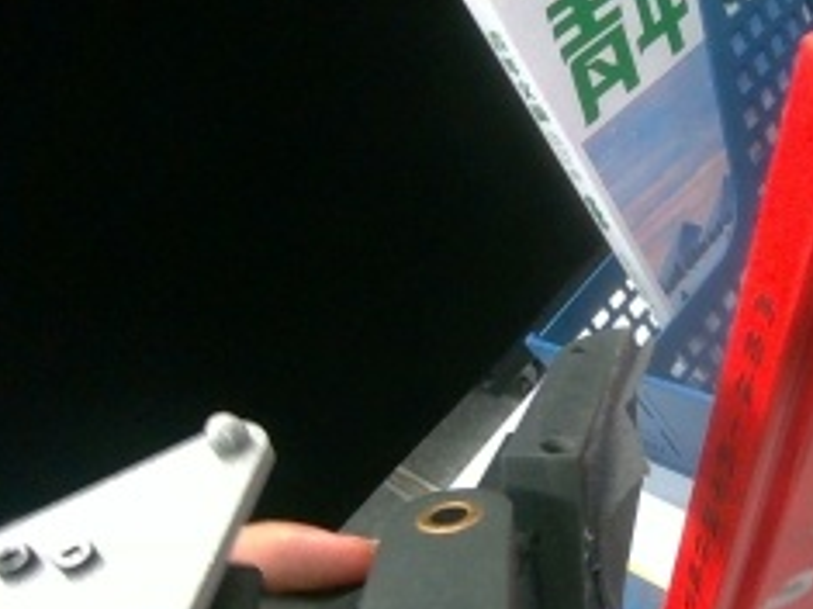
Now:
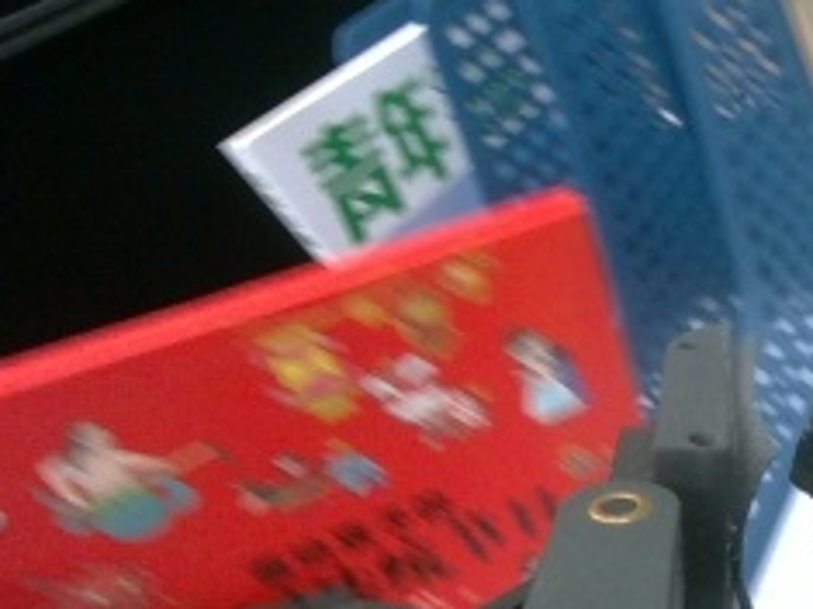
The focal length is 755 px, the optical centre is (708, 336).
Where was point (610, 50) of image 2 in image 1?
out of view
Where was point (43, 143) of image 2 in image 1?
out of view
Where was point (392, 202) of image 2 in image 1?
[625, 74]
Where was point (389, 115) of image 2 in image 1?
out of view
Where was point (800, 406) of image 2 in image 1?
out of view
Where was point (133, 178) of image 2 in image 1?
[279, 6]
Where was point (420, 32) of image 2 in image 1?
out of view
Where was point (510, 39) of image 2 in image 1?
out of view
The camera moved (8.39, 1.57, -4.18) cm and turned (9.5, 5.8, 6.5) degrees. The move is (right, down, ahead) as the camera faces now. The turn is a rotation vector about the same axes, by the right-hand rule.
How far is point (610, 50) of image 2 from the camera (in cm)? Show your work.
In image 1: out of view, so can't triangulate
Depth by eye ≈ 41.5 cm
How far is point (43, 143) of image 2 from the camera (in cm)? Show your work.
In image 1: out of view, so can't triangulate
Depth by eye ≈ 98.5 cm
